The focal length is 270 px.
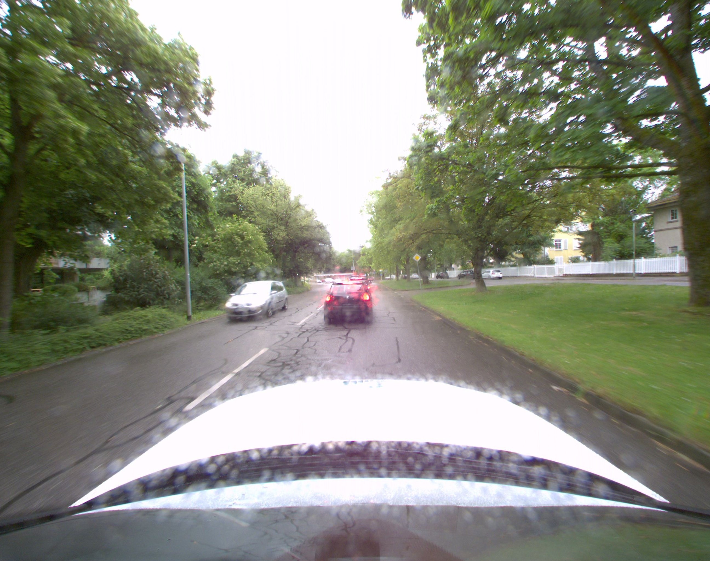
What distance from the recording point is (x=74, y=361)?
6195 millimetres

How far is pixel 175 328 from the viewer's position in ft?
32.2

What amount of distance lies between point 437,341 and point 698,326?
5.11m

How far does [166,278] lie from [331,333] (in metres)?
8.26

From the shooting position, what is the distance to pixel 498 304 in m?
12.0

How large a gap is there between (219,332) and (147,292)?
486 cm

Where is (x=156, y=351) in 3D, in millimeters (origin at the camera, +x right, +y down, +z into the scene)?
(-4882, 1705, 6366)

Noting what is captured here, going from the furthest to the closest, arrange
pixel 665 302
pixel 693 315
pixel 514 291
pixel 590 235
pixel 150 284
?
pixel 590 235 → pixel 514 291 → pixel 150 284 → pixel 665 302 → pixel 693 315

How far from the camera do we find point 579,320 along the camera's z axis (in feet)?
22.7

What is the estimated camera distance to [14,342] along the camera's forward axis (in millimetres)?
5741

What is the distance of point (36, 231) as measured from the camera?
695 centimetres

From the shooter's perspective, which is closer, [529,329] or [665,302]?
[529,329]

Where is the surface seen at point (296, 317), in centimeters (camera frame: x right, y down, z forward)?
(-266, 157, 1106)

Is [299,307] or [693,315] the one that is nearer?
[693,315]

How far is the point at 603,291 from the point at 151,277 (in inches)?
786

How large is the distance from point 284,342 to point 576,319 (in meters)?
7.66

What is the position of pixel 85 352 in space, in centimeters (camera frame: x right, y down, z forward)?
(-687, 181, 666)

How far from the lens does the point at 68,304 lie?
796 centimetres

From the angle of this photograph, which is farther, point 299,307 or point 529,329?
point 299,307

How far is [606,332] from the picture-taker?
5.72 metres

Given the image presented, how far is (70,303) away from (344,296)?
850 cm

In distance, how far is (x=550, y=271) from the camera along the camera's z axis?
3408cm

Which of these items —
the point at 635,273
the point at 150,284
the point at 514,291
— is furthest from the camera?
the point at 635,273
